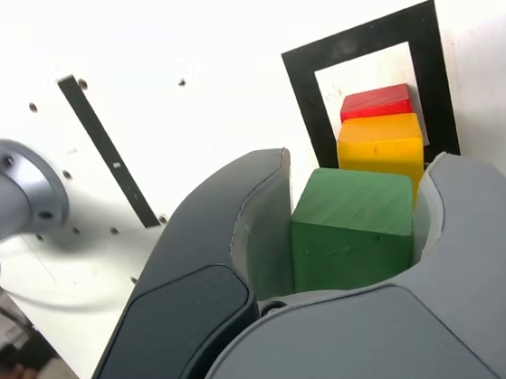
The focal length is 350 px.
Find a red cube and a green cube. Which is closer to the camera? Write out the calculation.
Red cube: at (374, 101), depth ~ 20.8 cm
Green cube: at (353, 231), depth ~ 11.5 cm
Depths: 11.5 < 20.8
Answer: green cube
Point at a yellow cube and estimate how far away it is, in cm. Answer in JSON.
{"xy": [379, 145], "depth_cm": 16.7}
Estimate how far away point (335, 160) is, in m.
0.265
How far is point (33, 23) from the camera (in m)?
0.271
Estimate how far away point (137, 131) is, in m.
0.295
